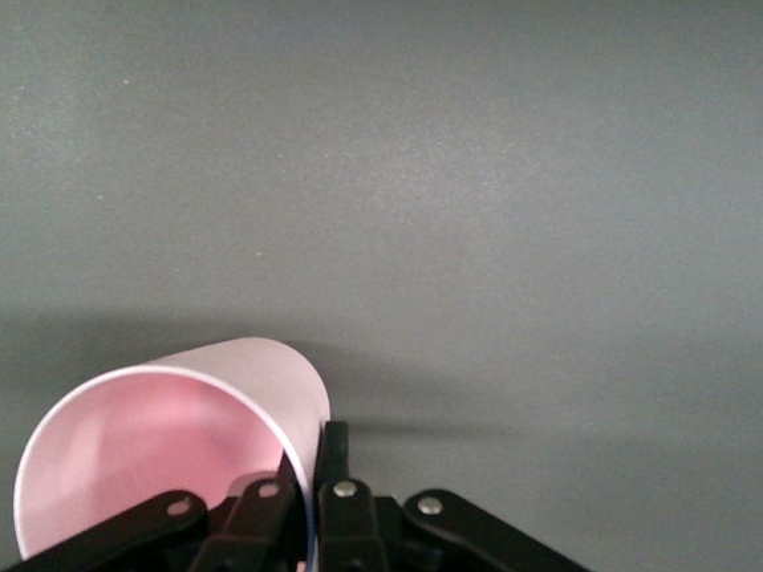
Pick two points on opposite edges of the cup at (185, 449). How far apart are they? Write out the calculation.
True span ≈ 8.3 cm
Opposite edges: (29, 441), (315, 457)
Span in the image = √((315 - 29)² + (457 - 441)²) = 286 px
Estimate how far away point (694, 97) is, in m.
0.22
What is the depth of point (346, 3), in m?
0.21
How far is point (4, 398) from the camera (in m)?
0.21
